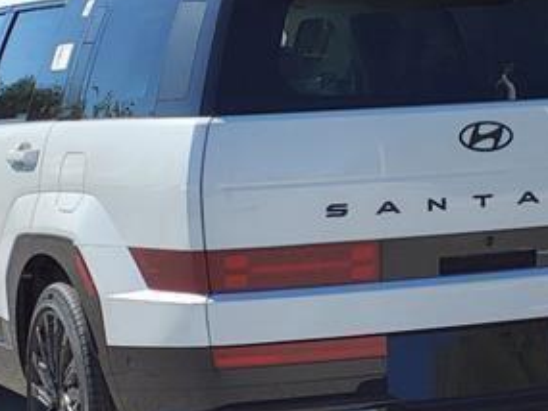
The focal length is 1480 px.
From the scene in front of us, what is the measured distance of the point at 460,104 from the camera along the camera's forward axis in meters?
4.59

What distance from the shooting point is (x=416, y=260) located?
447 centimetres

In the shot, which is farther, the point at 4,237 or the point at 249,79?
the point at 4,237

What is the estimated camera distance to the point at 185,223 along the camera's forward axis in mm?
4362

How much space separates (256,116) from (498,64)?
86 cm

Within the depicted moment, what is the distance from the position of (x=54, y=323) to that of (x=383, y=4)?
1581mm

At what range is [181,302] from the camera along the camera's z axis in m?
4.39

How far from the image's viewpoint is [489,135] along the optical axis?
15.0ft

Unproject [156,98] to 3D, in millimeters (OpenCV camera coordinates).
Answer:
(-368, -335, 4634)

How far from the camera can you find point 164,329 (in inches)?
175

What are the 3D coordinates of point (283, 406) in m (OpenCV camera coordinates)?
(0.03, 0.60, 4.43)

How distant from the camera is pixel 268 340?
14.3 ft

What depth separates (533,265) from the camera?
4.62 metres

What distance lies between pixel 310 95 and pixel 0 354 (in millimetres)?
1947

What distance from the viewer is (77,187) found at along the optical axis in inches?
195

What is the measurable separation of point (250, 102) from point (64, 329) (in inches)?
44.2

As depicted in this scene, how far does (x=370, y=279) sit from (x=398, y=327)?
6.6 inches

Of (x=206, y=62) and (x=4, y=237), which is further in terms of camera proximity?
(x=4, y=237)

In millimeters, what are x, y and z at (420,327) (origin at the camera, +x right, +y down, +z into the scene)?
(440, 368, 4453)

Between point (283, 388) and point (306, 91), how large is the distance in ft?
2.96
